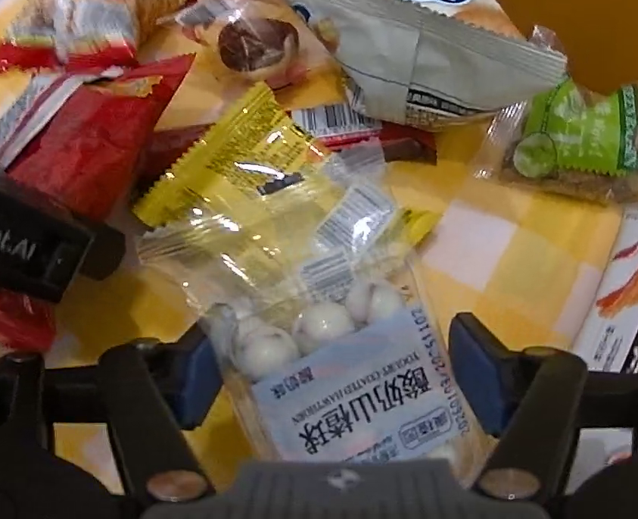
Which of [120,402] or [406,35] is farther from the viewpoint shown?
[406,35]

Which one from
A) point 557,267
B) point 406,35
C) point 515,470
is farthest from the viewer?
point 557,267

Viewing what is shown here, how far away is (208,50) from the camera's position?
0.276m

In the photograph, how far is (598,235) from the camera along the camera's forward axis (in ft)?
0.692

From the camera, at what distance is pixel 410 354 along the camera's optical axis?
0.464 feet

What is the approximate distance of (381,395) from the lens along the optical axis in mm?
139

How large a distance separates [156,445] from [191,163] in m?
0.160

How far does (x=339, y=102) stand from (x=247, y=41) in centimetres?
5.0

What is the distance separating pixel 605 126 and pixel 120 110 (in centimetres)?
19.0

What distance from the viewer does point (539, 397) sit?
8.1 cm

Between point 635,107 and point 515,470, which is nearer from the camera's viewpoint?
point 515,470

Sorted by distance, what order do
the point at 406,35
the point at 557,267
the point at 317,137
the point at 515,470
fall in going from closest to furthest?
the point at 515,470 → the point at 406,35 → the point at 557,267 → the point at 317,137

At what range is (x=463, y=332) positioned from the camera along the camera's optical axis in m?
0.124

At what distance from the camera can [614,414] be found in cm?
8.4

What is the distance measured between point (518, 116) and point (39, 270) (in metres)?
0.191

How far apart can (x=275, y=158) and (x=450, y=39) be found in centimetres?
8.1

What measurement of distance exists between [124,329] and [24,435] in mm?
147

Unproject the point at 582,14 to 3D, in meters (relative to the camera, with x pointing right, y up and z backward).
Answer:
(0.115, 0.104, -0.210)

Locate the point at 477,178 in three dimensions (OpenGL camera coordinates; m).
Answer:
(0.066, 0.033, -0.228)

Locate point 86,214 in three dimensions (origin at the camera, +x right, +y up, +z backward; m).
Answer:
(-0.077, 0.013, -0.175)

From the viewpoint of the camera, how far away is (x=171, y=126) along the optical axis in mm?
257

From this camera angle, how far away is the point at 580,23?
0.214 meters

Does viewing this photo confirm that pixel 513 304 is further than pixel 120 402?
Yes
